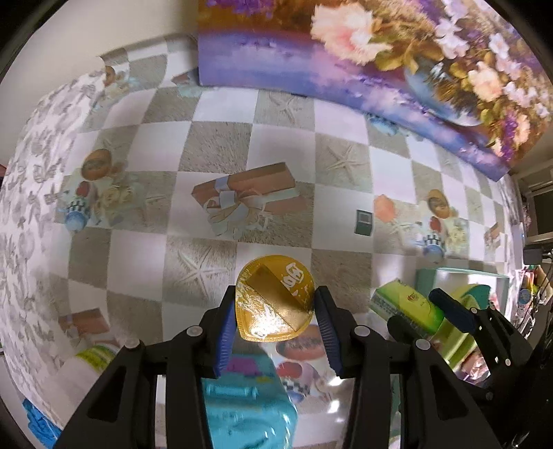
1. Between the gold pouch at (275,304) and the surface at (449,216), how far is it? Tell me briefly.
11.0 inches
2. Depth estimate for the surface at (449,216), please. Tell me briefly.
8.8 inches, roughly.
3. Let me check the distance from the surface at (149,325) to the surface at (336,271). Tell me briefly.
About 7.4 inches apart.
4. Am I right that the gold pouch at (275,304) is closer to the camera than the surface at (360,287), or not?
yes
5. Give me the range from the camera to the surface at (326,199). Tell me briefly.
Roughly 7.9 inches from the viewpoint.
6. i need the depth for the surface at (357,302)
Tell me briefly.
Maybe 7.6 inches.
